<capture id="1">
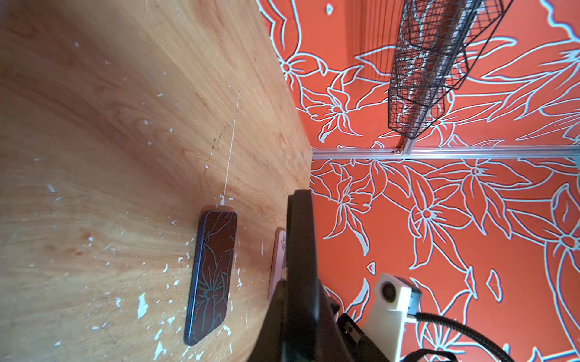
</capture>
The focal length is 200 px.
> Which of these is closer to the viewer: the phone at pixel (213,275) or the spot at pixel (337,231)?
phone at pixel (213,275)
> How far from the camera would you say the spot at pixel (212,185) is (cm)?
27.8
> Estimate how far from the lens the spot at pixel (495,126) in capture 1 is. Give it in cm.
67.1
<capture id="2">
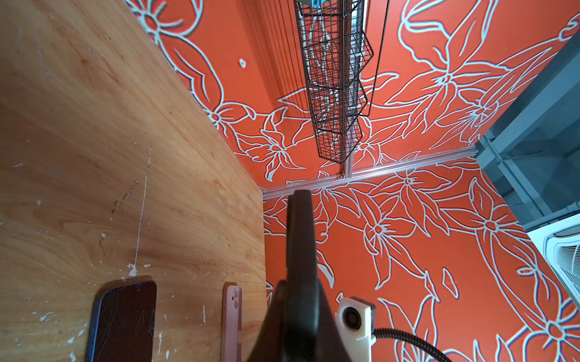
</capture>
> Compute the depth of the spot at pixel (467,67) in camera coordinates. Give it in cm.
54.1
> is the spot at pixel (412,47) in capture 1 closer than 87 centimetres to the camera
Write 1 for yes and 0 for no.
1
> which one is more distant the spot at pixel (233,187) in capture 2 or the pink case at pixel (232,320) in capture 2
spot at pixel (233,187) in capture 2
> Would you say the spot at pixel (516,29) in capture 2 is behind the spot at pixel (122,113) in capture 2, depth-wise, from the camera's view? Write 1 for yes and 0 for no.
1
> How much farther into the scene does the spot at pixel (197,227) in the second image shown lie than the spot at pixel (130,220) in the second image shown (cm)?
13.6
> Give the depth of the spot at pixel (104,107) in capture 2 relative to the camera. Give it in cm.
26.1
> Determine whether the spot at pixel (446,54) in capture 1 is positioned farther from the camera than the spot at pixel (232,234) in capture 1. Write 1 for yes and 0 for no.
1
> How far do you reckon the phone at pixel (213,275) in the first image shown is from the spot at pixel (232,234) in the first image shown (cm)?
5.7
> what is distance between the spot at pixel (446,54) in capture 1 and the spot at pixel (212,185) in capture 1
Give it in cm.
54.1
